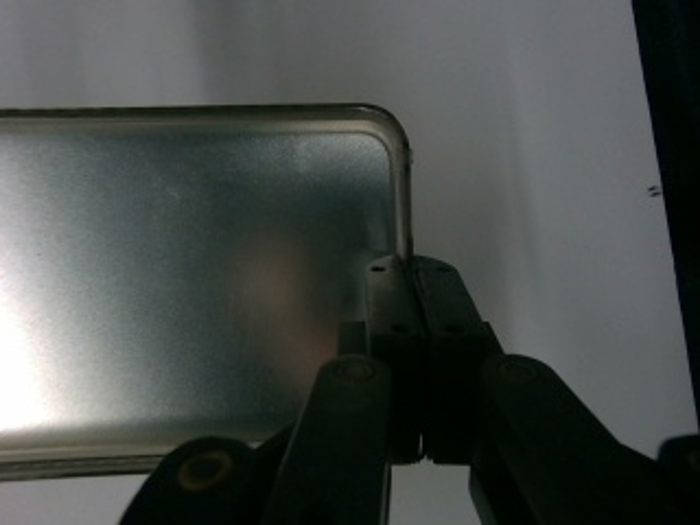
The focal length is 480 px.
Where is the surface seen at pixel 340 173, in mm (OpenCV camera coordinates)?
(-2, -19, 104)

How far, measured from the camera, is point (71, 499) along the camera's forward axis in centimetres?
24.6

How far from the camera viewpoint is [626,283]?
13.6 cm

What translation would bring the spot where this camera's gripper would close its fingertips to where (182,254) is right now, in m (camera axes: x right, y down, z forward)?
(-0.053, -0.009, 0.001)

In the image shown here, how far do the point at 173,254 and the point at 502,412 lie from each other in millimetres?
84

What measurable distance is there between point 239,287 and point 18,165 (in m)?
0.058

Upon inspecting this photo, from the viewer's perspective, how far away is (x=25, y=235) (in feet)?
0.385

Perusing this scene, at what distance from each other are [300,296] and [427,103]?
85mm

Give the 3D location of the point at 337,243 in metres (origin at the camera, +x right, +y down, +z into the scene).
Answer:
(-0.003, -0.004, 0.109)

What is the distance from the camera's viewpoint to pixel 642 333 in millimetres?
134

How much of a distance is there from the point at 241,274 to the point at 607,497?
0.087 meters

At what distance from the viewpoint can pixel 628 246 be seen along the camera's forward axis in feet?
0.442

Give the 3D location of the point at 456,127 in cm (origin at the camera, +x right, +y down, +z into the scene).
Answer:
(3.5, -4.4, 15.5)

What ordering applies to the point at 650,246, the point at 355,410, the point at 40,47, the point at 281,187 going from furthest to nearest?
1. the point at 40,47
2. the point at 650,246
3. the point at 281,187
4. the point at 355,410

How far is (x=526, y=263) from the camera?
0.483 ft

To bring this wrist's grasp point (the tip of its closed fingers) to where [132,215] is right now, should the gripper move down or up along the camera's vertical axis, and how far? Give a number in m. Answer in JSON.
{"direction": "up", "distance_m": 0.019}

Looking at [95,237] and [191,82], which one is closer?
[95,237]

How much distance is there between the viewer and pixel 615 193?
136 millimetres

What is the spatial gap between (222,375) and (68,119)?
0.069 m

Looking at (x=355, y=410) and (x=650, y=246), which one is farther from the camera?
(x=650, y=246)

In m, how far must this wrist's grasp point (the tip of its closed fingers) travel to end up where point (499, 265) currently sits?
0.051

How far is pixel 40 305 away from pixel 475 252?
0.124 m

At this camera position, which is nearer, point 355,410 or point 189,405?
point 355,410

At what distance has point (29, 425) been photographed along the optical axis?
128 mm

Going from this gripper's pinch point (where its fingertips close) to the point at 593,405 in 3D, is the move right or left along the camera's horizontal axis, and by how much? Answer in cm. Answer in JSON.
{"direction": "right", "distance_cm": 6.0}

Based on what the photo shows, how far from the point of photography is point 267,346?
0.117 metres

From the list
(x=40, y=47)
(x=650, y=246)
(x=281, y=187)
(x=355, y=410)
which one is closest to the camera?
(x=355, y=410)
